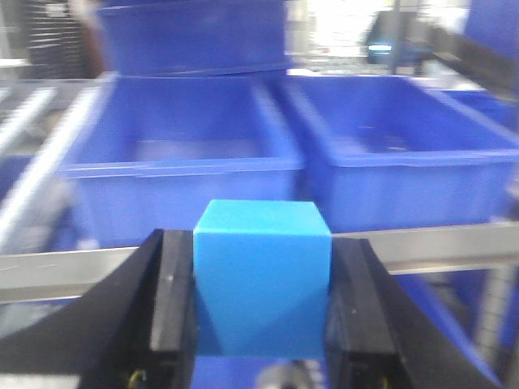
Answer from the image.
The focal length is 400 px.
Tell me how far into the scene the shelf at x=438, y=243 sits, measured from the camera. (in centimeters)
71.5cm
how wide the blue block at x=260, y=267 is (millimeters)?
34mm
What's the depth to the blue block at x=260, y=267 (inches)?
4.0in
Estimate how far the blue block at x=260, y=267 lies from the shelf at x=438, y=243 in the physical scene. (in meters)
0.704m
